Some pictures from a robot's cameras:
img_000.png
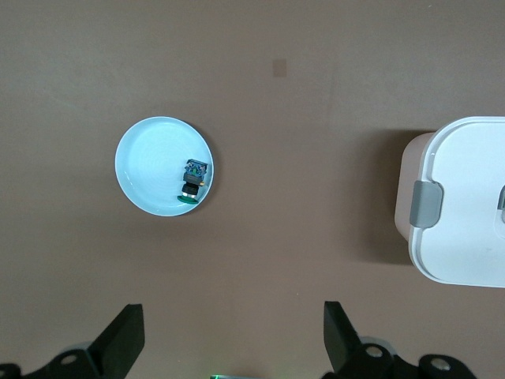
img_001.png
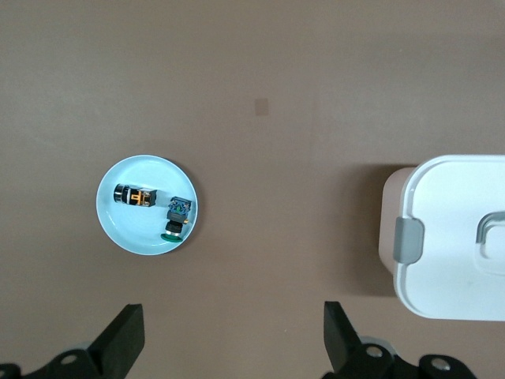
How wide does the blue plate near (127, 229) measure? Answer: 18.7 cm
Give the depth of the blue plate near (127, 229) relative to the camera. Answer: 57.9 cm
